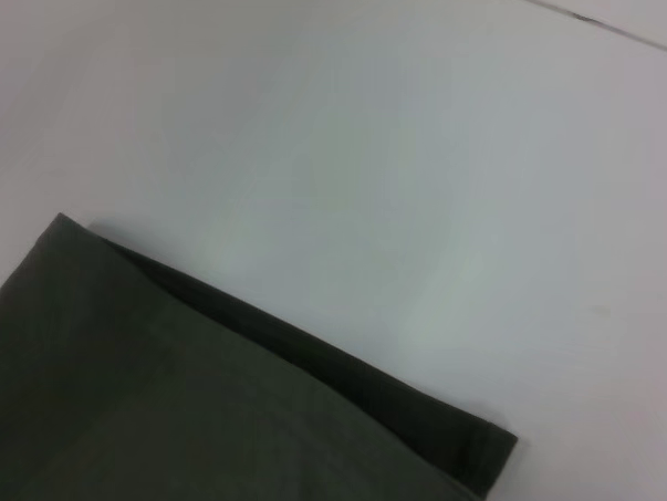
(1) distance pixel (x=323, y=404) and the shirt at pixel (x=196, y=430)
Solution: roughly 5.7 centimeters
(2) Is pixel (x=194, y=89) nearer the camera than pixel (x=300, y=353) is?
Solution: nope
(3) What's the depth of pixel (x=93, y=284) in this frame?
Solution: roughly 32.4 centimeters
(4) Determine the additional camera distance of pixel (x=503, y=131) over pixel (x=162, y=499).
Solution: roughly 5.3 centimeters
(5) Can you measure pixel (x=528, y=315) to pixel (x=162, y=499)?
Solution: roughly 17.8 centimeters
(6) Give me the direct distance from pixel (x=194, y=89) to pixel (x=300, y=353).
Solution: roughly 16.0 centimeters
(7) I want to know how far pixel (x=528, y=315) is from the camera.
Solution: roughly 30.3 centimeters
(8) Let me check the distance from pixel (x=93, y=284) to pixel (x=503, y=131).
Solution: roughly 21.5 centimeters
